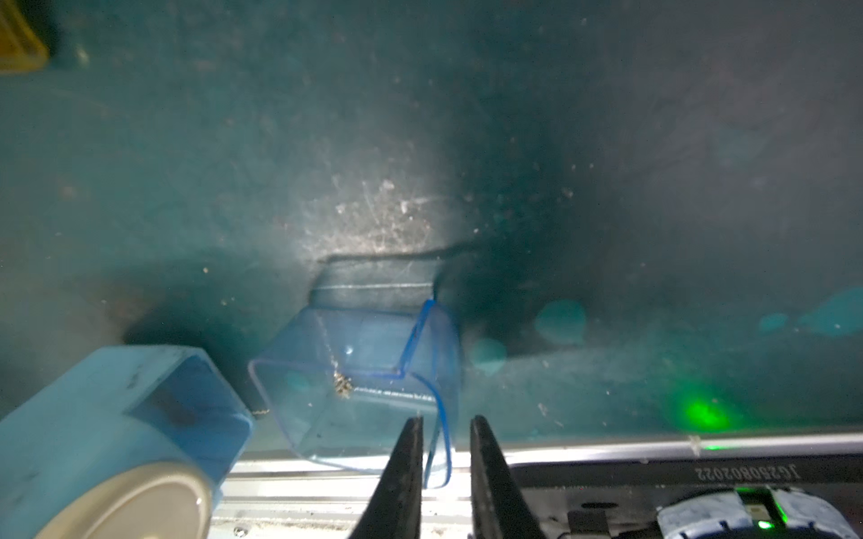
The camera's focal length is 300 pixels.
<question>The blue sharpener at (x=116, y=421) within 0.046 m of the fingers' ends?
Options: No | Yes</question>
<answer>No</answer>
